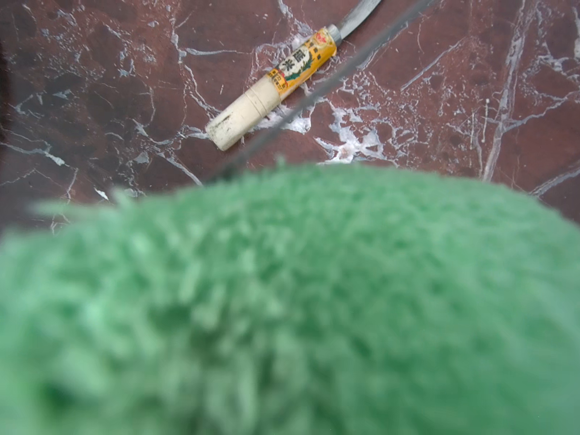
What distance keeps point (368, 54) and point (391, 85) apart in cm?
3.4

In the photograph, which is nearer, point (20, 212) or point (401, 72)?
point (401, 72)

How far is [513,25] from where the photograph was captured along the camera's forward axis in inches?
8.22

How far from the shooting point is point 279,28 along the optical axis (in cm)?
22.2

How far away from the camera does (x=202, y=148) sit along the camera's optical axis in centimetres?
23.0

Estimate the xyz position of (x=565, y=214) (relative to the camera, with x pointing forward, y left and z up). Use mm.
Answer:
(211, -252, 3)

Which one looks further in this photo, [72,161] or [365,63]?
[72,161]

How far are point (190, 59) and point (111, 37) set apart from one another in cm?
7.7

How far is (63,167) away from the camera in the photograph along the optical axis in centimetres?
23.9

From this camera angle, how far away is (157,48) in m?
0.230

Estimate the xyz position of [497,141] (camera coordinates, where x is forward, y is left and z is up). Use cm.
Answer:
(21.3, -18.9, 6.4)

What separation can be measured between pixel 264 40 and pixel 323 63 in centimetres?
5.9

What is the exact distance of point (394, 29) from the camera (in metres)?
0.215

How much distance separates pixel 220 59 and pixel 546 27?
0.972 feet

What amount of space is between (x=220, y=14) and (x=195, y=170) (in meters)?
0.135

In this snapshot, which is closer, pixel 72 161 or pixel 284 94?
pixel 284 94

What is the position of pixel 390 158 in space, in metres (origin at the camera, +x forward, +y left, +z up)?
(0.219, -0.093, 0.050)

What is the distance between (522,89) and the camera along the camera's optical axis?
21.0 cm

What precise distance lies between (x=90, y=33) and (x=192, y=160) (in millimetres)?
146

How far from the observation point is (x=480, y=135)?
0.214m

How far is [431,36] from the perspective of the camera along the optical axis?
0.213 meters
